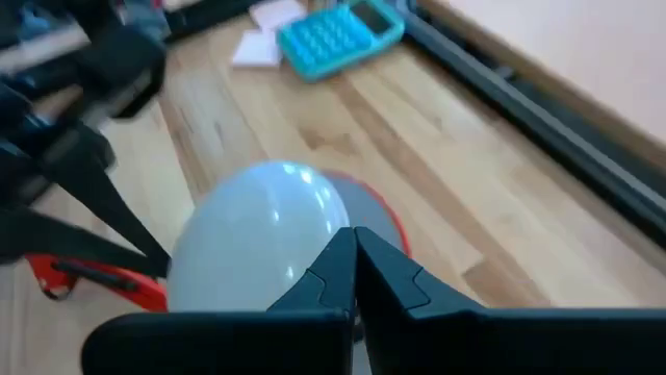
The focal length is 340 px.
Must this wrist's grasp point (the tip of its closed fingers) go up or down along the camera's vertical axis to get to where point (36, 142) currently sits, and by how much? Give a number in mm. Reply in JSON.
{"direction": "up", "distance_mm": 40}

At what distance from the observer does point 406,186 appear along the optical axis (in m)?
0.336

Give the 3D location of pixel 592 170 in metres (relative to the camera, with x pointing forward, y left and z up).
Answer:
(0.300, -0.233, 0.016)

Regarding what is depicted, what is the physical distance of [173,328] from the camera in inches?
1.33

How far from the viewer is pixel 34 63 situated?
21.65 inches

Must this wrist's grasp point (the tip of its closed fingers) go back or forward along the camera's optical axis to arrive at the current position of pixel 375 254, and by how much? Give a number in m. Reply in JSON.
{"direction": "back", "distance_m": 0.025}

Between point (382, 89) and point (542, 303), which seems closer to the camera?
point (542, 303)

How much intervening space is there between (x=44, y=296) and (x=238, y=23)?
0.452m

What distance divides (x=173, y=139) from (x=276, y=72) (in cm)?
16.1

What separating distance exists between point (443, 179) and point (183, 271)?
258 mm

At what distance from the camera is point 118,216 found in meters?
0.168

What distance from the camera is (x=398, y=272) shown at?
0.243ft

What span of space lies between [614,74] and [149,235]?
0.478m

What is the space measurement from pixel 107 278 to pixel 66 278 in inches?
2.79

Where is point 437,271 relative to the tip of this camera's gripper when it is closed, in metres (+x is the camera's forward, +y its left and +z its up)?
(0.177, -0.078, -0.052)

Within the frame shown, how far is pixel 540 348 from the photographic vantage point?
35 mm

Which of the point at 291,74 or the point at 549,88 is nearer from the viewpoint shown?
the point at 549,88

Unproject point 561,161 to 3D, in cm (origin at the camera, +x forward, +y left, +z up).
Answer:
(32.4, -22.0, 2.5)

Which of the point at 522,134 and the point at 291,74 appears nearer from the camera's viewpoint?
the point at 522,134

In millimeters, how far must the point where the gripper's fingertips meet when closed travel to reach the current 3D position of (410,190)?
235

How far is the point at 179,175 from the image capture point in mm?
384

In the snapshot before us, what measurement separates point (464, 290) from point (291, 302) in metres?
0.251

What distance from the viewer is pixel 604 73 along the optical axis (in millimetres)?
375

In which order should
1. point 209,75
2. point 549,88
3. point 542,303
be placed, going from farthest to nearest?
point 209,75
point 549,88
point 542,303

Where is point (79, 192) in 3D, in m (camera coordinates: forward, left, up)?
(0.157, 0.119, -0.002)

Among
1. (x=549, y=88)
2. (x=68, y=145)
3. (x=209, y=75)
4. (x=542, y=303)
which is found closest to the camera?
(x=68, y=145)

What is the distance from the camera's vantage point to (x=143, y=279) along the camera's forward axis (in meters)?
0.279
